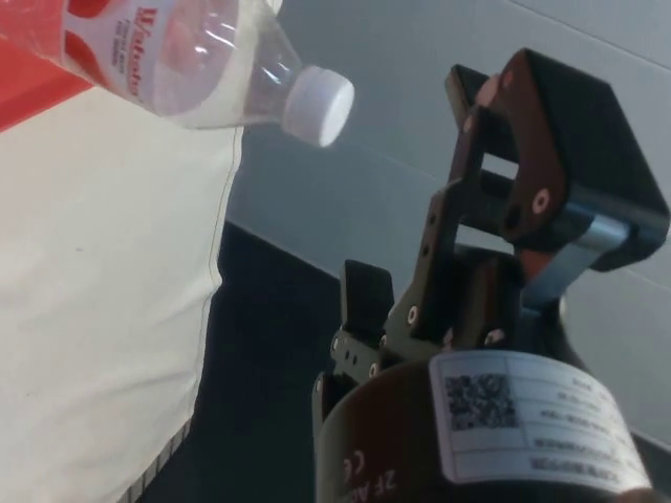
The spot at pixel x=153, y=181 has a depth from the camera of 644 mm.
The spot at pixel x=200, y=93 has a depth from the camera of 271 mm.
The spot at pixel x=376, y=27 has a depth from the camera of 1010 mm.
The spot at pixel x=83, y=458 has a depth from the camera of 813 mm.
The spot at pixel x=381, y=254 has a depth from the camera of 1249 mm.
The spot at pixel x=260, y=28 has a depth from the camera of 267 mm.
